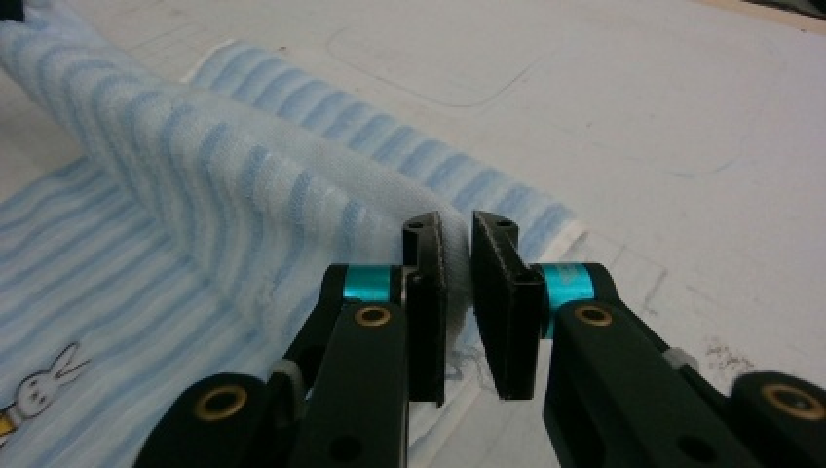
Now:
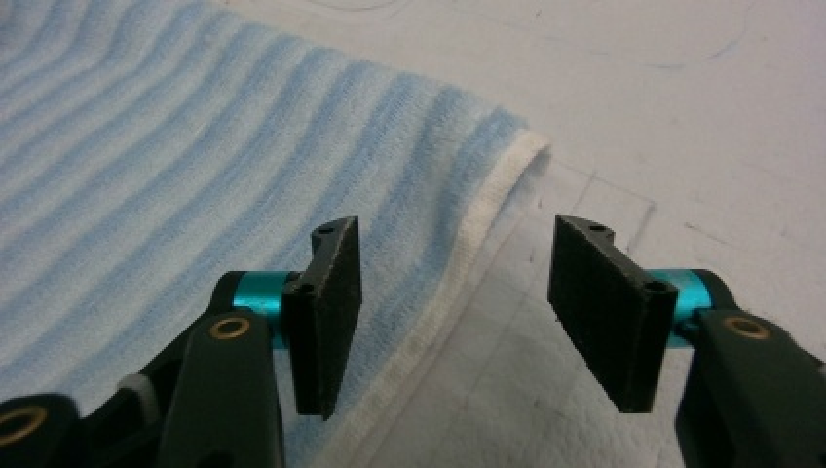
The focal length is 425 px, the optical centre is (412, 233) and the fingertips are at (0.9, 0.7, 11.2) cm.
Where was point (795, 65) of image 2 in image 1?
[774, 184]
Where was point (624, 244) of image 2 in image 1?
[642, 295]
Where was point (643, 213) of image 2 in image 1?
[658, 276]
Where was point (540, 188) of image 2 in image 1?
[586, 251]
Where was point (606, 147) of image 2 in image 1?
[634, 227]
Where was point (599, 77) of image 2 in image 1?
[632, 177]
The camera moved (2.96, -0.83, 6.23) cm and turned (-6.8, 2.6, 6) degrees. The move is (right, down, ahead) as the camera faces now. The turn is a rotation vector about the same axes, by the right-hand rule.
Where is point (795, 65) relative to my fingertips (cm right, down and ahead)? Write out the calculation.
Match in image 1: (774, 184)
Lens distortion: small
With the camera's turn undone = (774, 184) rotated by (6.8, -2.6, -6) degrees = (741, 98)
Shift in x = 741 - 795 = -54 px
Pixels from centre = 741 - 412 = 329 px
Depth = (focal length * move right - pixels from centre * move ahead) / shift = (425 * 2.96 - 329 * 6.23) / (-54) = (1258 - 2049.67) / (-54) = -791.67 / (-54) = 14.7 cm
Right of the camera = (x - centre x) * depth / focal length = (795 - 412) * 14.7 / 425 = 13.2 cm
Down from the camera = (y - centre y) * depth / focal length = (65 - 233) * 14.7 / 425 = -5.8 cm
From the fingertips = (right, down, depth) - fingertips = (13.2, -5.8, 14.7) - (0.9, 0.7, 11.2) = (12.3, -6.5, 3.5) cm
Between the fingers? no
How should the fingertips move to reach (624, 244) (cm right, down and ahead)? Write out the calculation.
Match in image 1: (642, 295)
Lens distortion: small
With the camera's turn undone = (642, 295) rotated by (6.8, -2.6, -6) degrees = (619, 221)
Shift in y = 221 - 244 = -23 px
Pixels from centre = 221 - 233 = -12 px
Depth = (focal length * move down - pixels from centre * move ahead) / shift = (425 * (-0.83) - (-12) * 6.23) / (-23) = (-352.75 - (-74.76)) / (-23) = -277.99 / (-23) = 12.1 cm
Right of the camera = (x - centre x) * depth / focal length = (624 - 412) * 12.1 / 425 = 6.0 cm
Down from the camera = (y - centre y) * depth / focal length = (244 - 233) * 12.1 / 425 = 0.3 cm
From the fingertips = (right, down, depth) - fingertips = (6.0, 0.3, 12.1) - (0.9, 0.7, 11.2) = (5.1, -0.4, 0.9) cm
Between the fingers? no
